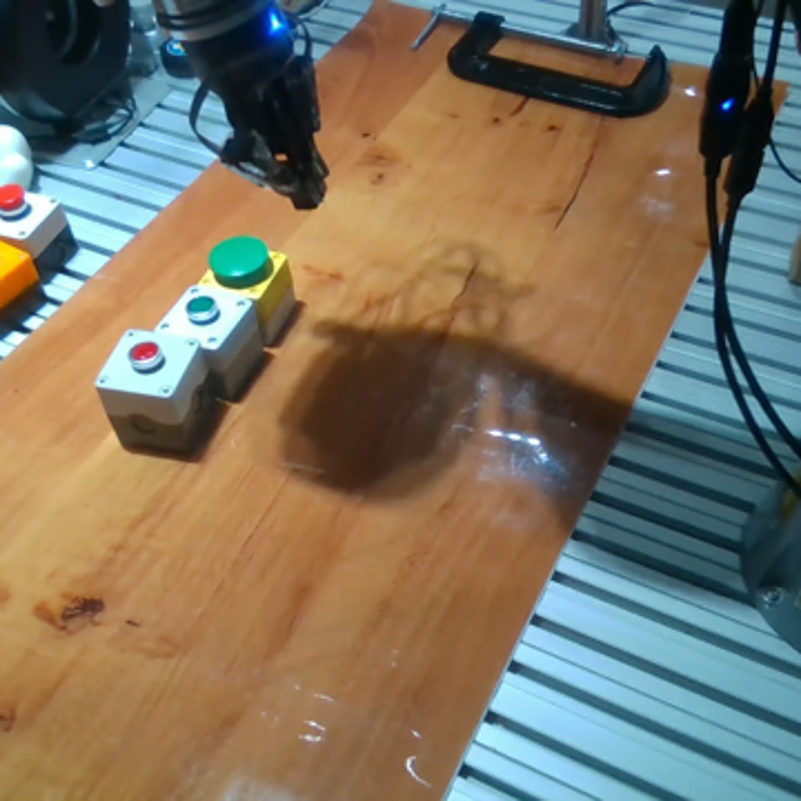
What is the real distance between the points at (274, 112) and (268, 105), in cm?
0.7
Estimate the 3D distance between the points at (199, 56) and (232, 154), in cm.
7.1
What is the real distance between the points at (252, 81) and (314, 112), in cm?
10.0
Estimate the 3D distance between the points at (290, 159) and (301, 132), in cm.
2.8
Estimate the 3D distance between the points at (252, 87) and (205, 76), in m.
0.03
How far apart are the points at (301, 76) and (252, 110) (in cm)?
7.9
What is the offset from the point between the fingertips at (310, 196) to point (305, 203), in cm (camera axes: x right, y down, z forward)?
-0.1, 0.9, -2.0
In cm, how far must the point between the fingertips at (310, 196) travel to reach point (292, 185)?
3.4
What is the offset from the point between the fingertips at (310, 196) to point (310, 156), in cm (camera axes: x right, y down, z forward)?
0.3, -2.7, -2.6
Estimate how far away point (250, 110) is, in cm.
74.6
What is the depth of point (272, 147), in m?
0.79
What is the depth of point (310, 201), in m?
0.84
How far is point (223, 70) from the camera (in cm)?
72.2
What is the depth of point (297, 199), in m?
0.83
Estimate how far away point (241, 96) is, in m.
0.74
